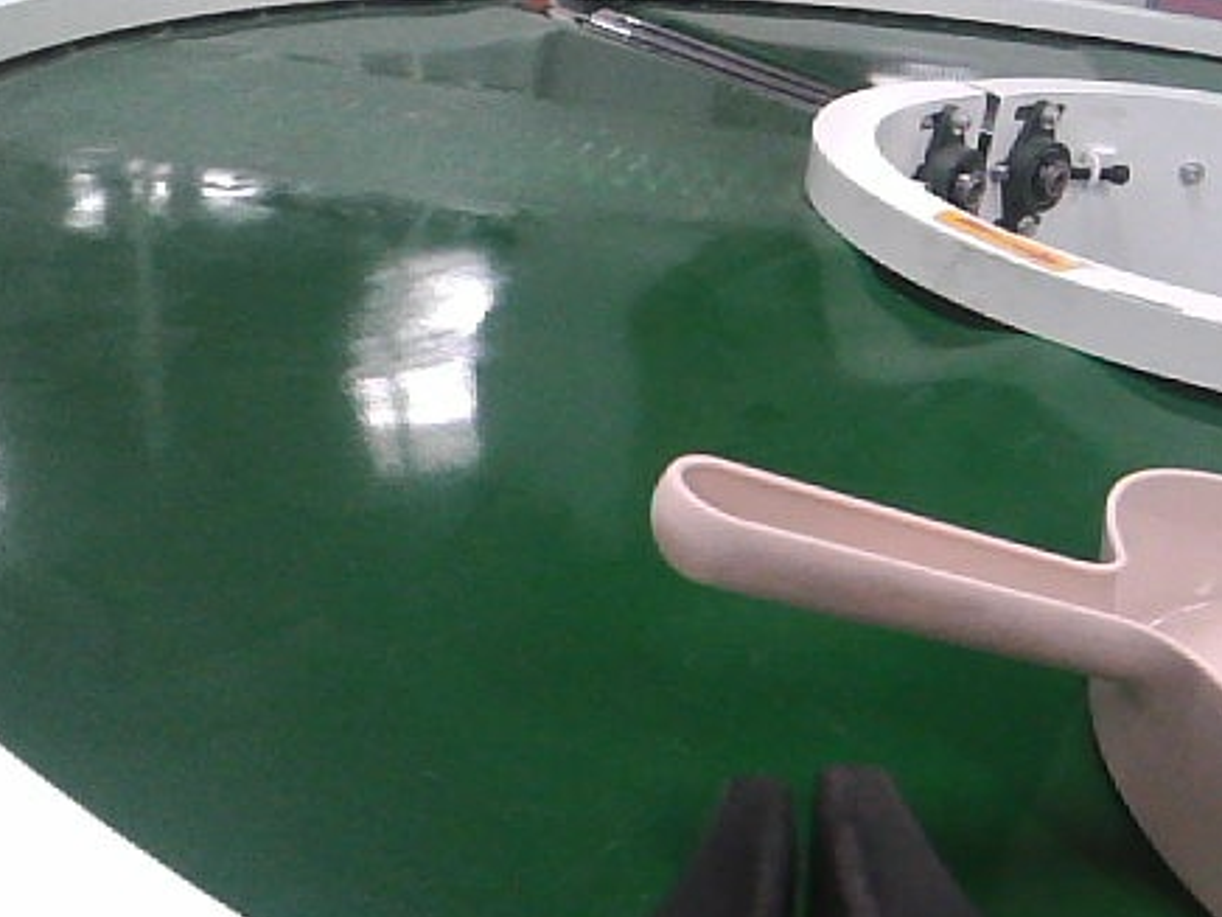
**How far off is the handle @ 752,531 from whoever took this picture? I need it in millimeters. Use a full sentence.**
The z-distance from the camera to the handle @ 752,531 is 277 mm.

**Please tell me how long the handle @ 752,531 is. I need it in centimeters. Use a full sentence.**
The actual length of the handle @ 752,531 is close to 12.2 cm.

